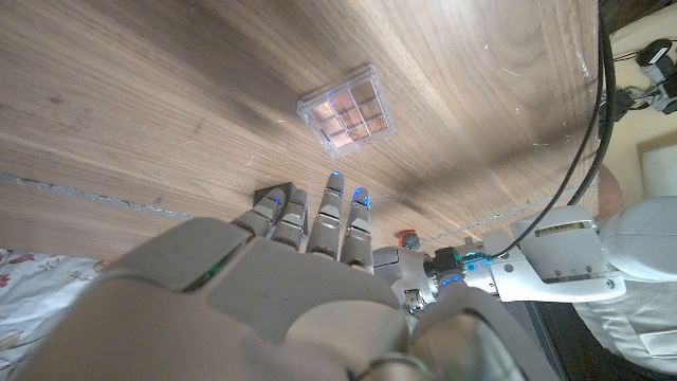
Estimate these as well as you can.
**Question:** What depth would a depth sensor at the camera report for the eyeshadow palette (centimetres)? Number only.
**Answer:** 20.8

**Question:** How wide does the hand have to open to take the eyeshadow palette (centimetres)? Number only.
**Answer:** 6.8

